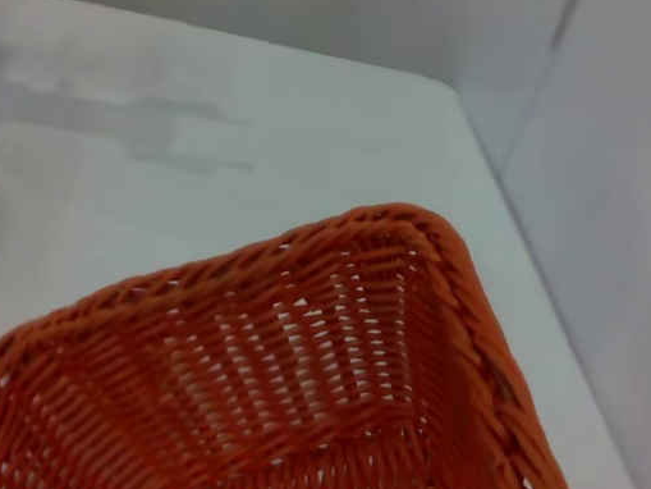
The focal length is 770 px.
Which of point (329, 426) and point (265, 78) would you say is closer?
point (329, 426)

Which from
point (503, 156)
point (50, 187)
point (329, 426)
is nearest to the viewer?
point (329, 426)

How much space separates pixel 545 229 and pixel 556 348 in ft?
0.329

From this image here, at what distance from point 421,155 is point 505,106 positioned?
3.16 inches

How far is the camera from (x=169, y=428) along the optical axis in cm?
33.6

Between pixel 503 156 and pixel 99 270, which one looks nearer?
pixel 99 270

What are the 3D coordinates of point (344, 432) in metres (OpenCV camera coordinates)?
(0.009, 0.088, 0.364)

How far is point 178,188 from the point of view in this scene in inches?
20.13

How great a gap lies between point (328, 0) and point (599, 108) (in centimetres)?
35.8

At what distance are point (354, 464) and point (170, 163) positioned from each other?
10.39 inches

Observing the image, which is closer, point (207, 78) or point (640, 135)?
point (640, 135)

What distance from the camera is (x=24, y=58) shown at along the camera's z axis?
595 mm

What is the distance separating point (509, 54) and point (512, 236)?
0.541ft

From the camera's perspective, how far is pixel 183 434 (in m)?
0.339

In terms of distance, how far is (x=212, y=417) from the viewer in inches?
13.46

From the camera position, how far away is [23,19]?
644 mm

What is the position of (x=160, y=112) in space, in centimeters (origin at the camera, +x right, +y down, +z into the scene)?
(-12.2, -9.8, 58.3)

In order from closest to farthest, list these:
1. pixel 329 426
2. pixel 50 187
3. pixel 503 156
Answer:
pixel 329 426 → pixel 50 187 → pixel 503 156

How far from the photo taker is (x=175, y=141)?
556mm

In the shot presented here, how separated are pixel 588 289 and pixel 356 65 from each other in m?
0.358

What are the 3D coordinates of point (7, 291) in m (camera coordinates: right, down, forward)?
(-0.162, 0.024, 0.405)

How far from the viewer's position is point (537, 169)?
0.563 meters

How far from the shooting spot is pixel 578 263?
1.603 feet
